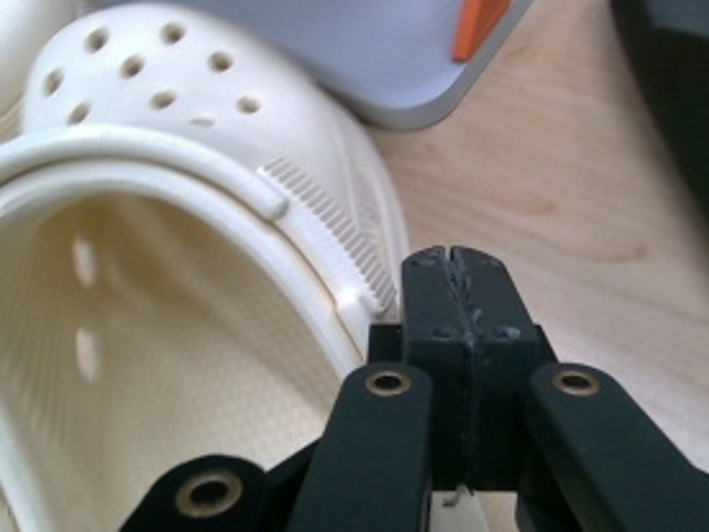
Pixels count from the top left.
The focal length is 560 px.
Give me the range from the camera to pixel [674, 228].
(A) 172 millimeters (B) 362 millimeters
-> A
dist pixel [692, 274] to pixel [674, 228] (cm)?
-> 1.7 centimeters.
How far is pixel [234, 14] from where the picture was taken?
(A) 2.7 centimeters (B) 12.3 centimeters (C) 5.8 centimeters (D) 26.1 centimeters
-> D
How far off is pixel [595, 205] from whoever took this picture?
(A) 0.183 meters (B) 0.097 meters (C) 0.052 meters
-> A
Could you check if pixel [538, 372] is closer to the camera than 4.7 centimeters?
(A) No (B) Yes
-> A
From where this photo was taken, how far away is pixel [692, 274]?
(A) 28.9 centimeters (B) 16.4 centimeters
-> B
